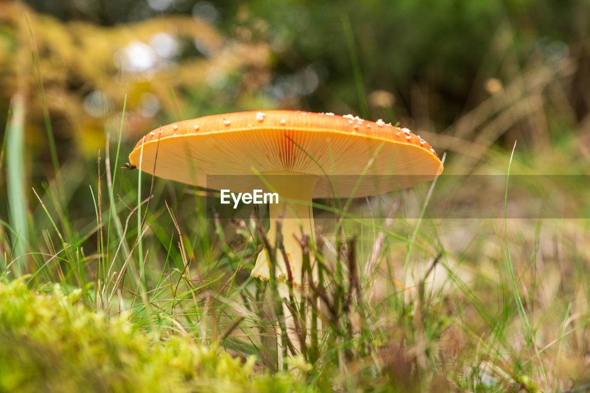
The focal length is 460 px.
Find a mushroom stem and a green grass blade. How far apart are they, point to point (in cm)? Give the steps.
Mushroom stem: pixel (290, 228), depth ≈ 24.0 cm
Green grass blade: pixel (17, 183), depth ≈ 25.3 cm
Gap across the image ≈ 15.1 cm
Depth gap = 25.3 - 24.0 = 1.3 cm
Straight-line distance = sqrt(gap across the image^2 + depth gap^2) = sqrt(15.1^2 + 1.3^2) = 15.2 cm
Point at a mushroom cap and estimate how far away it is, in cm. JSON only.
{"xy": [287, 152], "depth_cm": 21.3}
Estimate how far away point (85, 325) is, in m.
0.150
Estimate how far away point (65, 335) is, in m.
0.147
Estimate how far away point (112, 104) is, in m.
0.358
